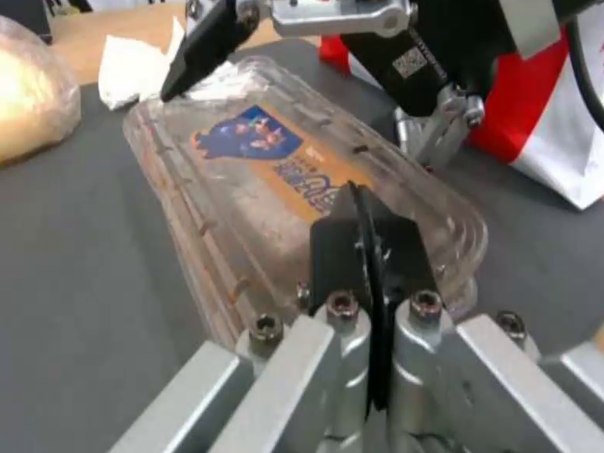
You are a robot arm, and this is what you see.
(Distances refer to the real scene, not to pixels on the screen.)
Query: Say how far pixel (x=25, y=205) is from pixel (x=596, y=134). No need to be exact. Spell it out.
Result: thirty-three centimetres
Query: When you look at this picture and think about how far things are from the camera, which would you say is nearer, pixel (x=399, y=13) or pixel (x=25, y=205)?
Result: pixel (x=399, y=13)
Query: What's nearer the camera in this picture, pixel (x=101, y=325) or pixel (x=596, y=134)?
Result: pixel (x=101, y=325)
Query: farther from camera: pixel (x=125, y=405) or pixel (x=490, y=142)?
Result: pixel (x=490, y=142)
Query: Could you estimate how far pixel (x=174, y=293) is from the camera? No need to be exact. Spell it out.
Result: nineteen centimetres
